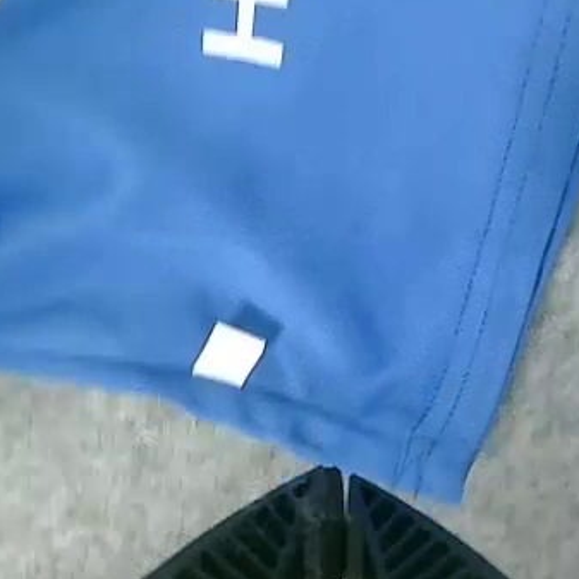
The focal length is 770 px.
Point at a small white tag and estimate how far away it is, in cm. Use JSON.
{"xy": [231, 353], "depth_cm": 21.4}
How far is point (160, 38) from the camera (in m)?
0.19
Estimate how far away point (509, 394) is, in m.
0.23
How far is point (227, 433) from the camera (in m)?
0.23
